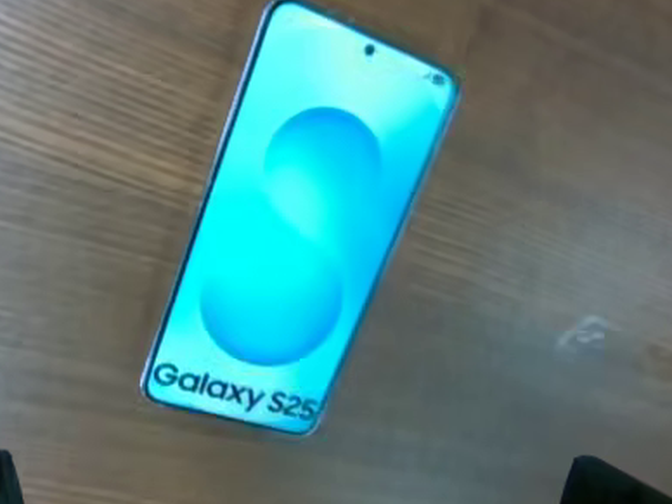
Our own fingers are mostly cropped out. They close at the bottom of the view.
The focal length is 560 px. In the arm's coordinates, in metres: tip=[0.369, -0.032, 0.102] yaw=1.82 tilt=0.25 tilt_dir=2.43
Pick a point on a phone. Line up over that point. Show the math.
Phone: pixel (343, 101)
Spot straight below the gripper: (235, 285)
Offset right in the image: about 0.037 m
Offset up in the image: about 0.062 m
Image right, in the arm's axes = (cos(yaw), sin(yaw)) = (cos(1.82), sin(1.82)) = (-0.247, 0.969)
Image up, in the arm's axes = (-sin(yaw), cos(yaw)) = (-0.969, -0.247)
Move = offset right * image right + offset up * image up = 0.037 * (-0.247, 0.969) + 0.062 * (-0.969, -0.247) = (-0.069, 0.021) m
Target = tip + move = (0.369, -0.032) + (-0.069, 0.021) = (0.300, -0.011) m
Distance to move = sqrt((-0.069)^2 + 0.021^2) = 0.072 m
Already lined up (within 0.02 m)? 0.072 >= 0.02, so no
